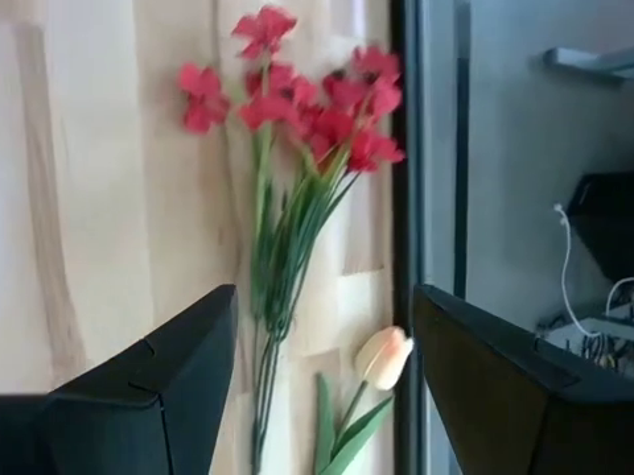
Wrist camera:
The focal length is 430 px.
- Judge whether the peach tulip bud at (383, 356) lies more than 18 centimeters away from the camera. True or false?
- True.
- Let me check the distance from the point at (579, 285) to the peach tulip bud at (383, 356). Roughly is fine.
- 221 centimeters.
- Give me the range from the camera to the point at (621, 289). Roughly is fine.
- 229 centimeters.
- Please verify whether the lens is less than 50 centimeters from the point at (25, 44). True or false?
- True.
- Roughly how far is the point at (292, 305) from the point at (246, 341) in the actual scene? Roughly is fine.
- 4 centimeters.
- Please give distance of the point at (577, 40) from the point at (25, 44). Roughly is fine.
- 236 centimeters.
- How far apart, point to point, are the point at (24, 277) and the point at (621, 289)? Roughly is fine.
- 271 centimeters.
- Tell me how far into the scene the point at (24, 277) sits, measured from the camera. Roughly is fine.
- 21 centimeters.
